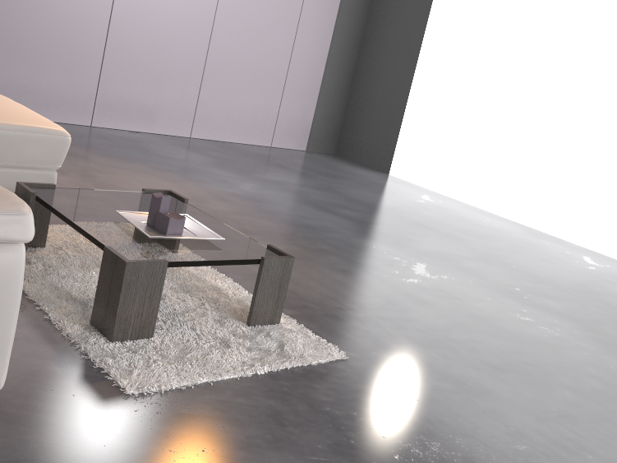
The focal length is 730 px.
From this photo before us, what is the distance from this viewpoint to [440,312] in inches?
136

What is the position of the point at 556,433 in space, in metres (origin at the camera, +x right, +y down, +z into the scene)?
(0.84, 0.68, 2.45)

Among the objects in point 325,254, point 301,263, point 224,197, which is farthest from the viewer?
point 224,197

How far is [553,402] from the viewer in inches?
106

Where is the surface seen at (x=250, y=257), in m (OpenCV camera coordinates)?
(-0.21, 0.09, 2.67)

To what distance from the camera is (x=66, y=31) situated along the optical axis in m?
5.88

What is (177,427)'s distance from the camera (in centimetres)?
198

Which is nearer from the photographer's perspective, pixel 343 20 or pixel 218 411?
pixel 218 411

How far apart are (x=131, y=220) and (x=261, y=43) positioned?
4787 millimetres

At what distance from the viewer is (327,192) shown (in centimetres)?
587

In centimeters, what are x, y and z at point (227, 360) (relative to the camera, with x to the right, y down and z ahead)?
(-26, 42, 240)

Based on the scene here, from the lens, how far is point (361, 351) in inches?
109

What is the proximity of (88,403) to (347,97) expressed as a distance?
6563 millimetres

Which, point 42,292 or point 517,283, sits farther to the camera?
point 517,283

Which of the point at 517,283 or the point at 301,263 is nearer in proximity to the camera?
the point at 301,263

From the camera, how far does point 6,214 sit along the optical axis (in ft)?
5.57

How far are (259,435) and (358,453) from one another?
28cm

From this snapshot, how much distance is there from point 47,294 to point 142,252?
430 mm

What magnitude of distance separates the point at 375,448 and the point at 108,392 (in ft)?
2.50

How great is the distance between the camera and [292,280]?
3430 mm

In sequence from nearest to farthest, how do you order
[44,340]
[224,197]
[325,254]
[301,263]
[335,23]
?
[44,340]
[301,263]
[325,254]
[224,197]
[335,23]

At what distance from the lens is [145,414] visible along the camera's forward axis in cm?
201

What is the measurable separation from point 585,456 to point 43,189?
221 cm
